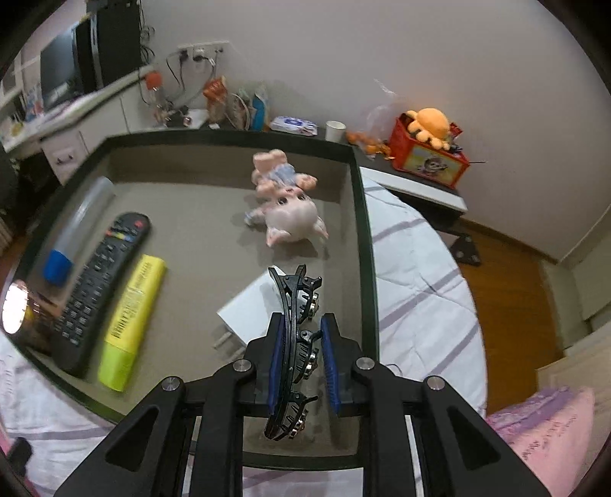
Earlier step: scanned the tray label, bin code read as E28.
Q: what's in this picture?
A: A gripper is holding a dark hair claw clip over a dark-rimmed tray with a remote, a highlighter, a capped clear tube, a white charger and a pig doll, on a cloth-covered table in a room.
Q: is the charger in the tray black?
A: No, it's white.
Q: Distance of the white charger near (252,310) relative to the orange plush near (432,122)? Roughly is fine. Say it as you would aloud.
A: nine hundred thirty-three millimetres
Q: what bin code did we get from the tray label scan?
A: The bin code was E28.
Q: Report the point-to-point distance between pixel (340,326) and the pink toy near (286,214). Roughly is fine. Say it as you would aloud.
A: eighty-four millimetres
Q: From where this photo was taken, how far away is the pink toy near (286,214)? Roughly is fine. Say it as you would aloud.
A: one hundred sixty-one millimetres
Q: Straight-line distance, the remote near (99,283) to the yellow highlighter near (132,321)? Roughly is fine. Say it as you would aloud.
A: forty-six millimetres
